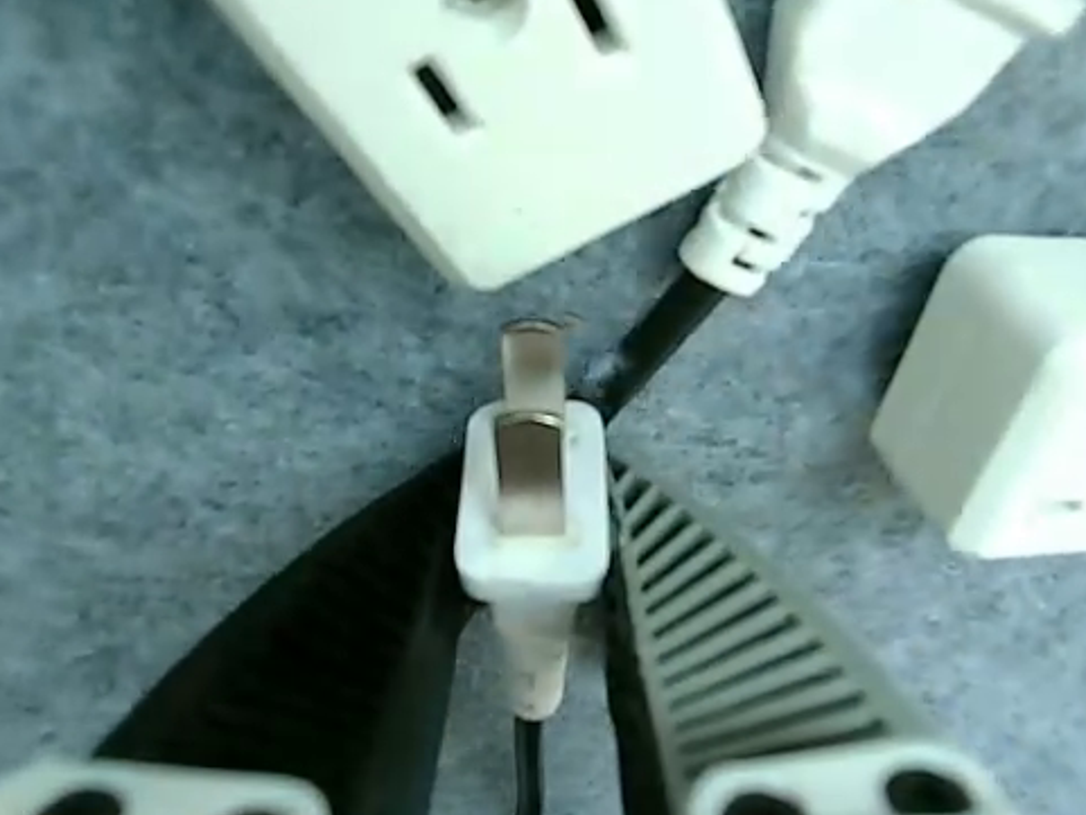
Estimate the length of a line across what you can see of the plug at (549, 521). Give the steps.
Actual span ≈ 1.6 cm
Endpoints: (459, 521), (608, 521)
Span in the image = 608 - 459 = 149 px
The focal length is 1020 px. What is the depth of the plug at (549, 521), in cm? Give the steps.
Depth = focal length · actual span / span in the image = 1020 · 1.6 / 149 = 11.0 cm
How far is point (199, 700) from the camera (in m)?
0.09
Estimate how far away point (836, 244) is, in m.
0.12
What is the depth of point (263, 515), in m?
0.13
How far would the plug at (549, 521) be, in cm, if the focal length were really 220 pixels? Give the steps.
Depth = focal length · actual span / span in the image = 220 · 1.6 / 149 = 2.4 cm
